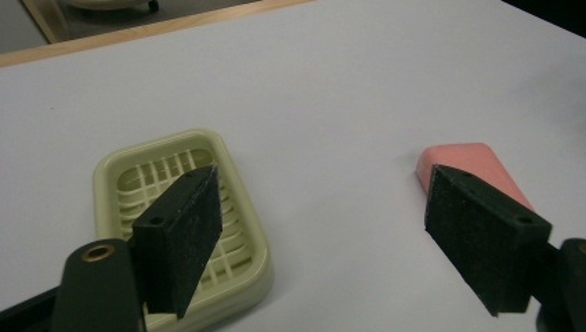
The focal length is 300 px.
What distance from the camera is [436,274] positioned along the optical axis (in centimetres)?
18.9

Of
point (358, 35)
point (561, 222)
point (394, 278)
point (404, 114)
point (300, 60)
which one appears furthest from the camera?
point (358, 35)

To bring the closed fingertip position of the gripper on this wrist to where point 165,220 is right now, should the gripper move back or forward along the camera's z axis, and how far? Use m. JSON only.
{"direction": "back", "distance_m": 0.047}

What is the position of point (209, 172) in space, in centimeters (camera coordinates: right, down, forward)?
(-2.6, 0.2, 9.3)

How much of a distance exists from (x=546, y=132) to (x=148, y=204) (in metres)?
0.341

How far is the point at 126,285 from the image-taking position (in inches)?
2.14

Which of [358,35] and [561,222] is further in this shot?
[358,35]

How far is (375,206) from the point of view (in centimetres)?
21.8

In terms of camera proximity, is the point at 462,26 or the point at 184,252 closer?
the point at 184,252

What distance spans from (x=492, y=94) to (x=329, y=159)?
0.197 meters

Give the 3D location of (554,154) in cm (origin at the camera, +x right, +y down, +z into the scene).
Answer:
(22.6, -1.0, 25.7)

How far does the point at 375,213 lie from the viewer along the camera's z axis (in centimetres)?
21.4

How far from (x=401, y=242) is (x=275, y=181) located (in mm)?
99

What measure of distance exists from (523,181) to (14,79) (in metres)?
0.471

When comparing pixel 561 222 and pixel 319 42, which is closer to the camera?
pixel 561 222

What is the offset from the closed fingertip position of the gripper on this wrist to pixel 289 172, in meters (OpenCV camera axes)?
(-0.012, -0.003, 0.122)

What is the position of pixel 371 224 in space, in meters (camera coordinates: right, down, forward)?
(0.054, 0.041, 0.209)

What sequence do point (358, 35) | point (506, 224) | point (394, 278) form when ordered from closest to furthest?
point (506, 224) → point (394, 278) → point (358, 35)

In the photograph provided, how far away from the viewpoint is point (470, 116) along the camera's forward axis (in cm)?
28.3

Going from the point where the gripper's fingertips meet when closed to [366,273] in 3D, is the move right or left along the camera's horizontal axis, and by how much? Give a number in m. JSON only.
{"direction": "right", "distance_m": 0.037}

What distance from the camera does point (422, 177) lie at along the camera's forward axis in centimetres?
22.7

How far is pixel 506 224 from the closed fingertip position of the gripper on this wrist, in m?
0.061

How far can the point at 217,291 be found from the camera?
0.151 m

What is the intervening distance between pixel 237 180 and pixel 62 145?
0.534 ft

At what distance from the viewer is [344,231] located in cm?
20.5

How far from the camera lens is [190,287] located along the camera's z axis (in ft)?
0.244

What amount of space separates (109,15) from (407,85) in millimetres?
1834
